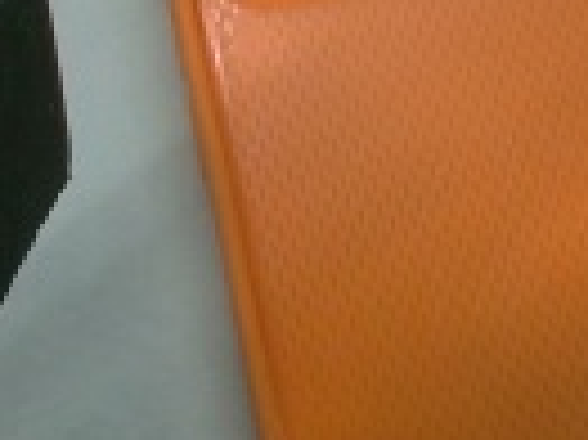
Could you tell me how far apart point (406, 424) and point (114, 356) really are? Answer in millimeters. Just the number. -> 41
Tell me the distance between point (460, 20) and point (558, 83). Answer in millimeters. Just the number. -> 17
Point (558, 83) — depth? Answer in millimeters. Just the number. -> 140
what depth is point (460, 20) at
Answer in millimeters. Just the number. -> 140
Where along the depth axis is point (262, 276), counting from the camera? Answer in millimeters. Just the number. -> 137
